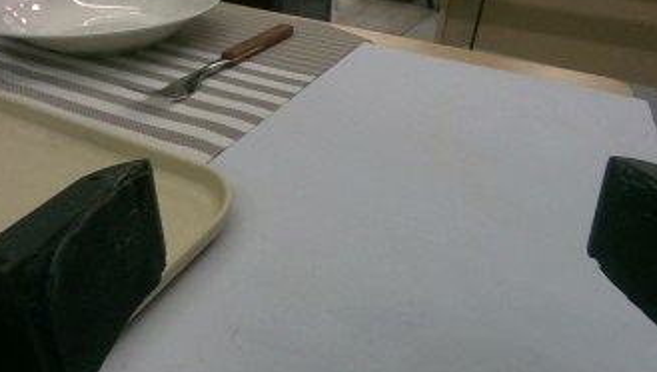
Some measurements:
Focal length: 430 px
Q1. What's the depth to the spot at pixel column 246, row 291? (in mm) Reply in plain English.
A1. About 186 mm.

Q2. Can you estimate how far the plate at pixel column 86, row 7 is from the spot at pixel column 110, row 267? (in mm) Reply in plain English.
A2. Best guess: 475 mm.

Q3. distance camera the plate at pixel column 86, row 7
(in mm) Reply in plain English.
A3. Looks like 448 mm.

